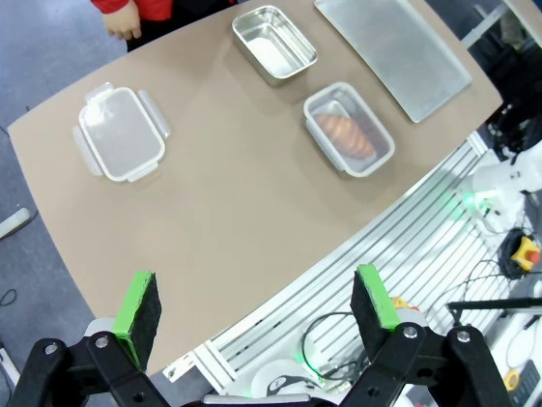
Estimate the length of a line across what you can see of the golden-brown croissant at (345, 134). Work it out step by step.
True size ≈ 12.0 cm
Edge pixels: (329, 114), (364, 158)
Apparent size = √((364 − 329)² + (158 − 114)²) = 56 px
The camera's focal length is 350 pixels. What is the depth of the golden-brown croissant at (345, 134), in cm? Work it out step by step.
Distance = focal length × true size / apparent size = 350 × 12.0 / 56 = 75.0 cm
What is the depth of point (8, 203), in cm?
140.7
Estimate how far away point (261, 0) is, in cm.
81.4
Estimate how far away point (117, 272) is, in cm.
59.6
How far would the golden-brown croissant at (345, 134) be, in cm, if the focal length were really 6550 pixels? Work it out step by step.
Distance = focal length × true size / apparent size = 6550 × 12.0 / 56 = 1403.6 cm
